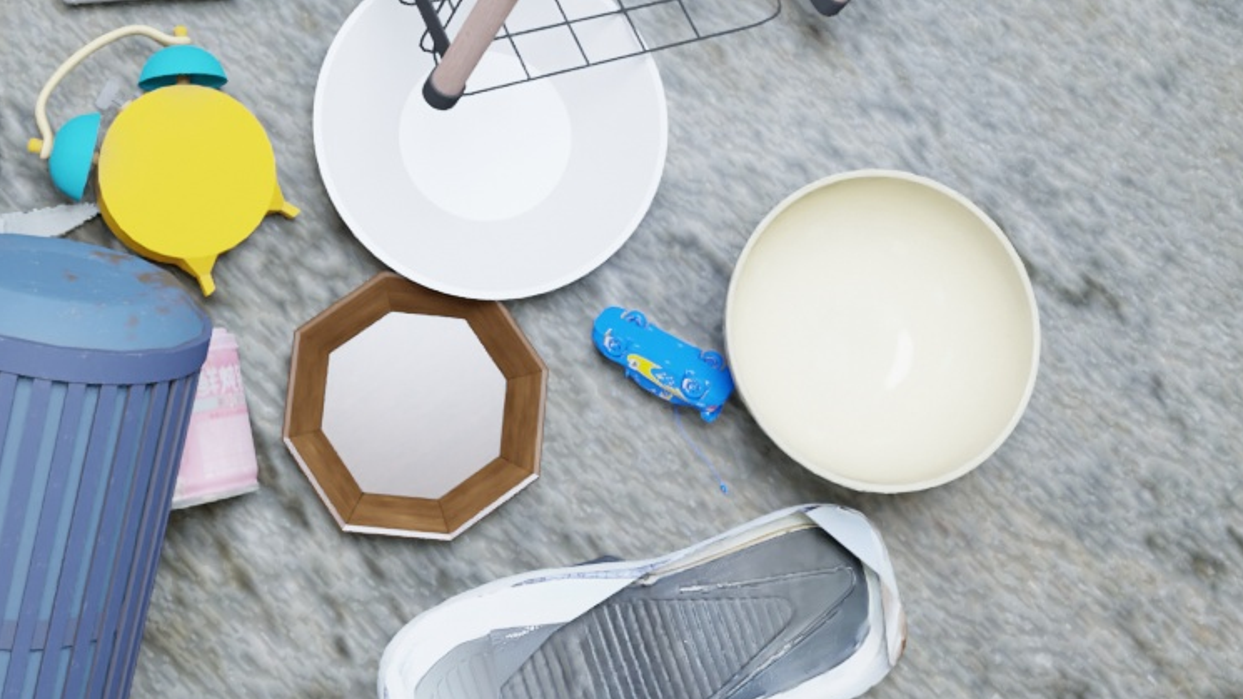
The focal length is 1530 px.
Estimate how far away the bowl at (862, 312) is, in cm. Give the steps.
Edge pixels: (880, 170), (880, 493)
Actual span ≈ 15.8 cm
Span in pixels = 493 − 170 = 323 px
Distance = focal length × actual span / span in pixels = 1530 × 15.8 / 323 = 74.8 cm
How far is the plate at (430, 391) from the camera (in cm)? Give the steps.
Edge pixels: (392, 273), (392, 536)
Actual span ≈ 12.8 cm
Span in pixels = 536 − 273 = 263 px
Distance = focal length × actual span / span in pixels = 1530 × 12.8 / 263 = 74.5 cm
